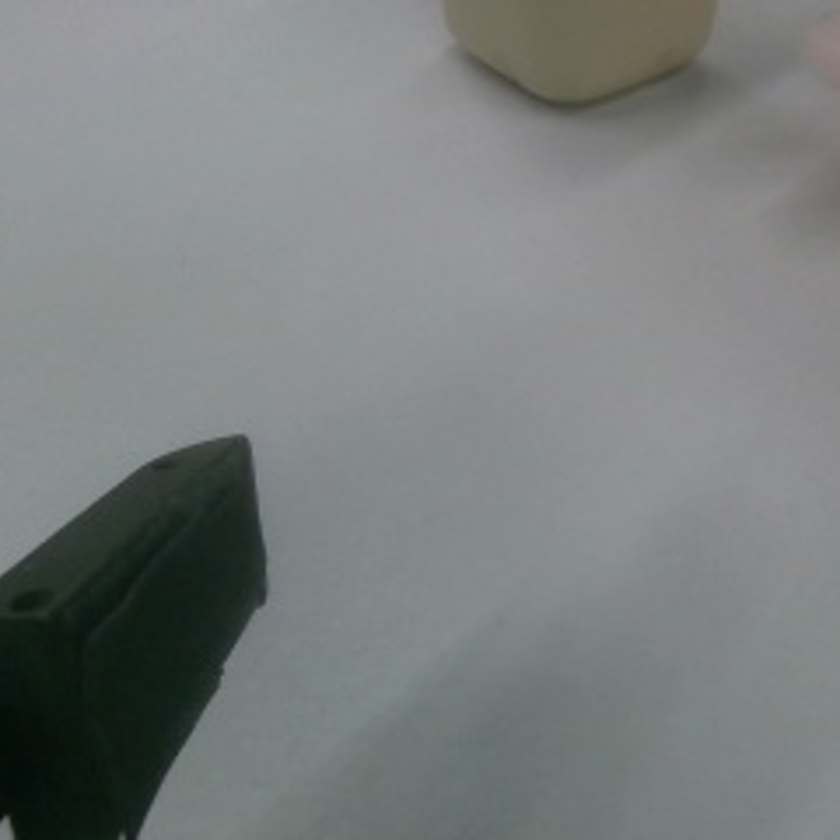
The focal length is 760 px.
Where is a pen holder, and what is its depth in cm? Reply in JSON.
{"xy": [575, 47], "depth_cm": 24.4}
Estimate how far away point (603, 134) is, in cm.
25.8
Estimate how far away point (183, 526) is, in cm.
7.2
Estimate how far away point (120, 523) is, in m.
0.070
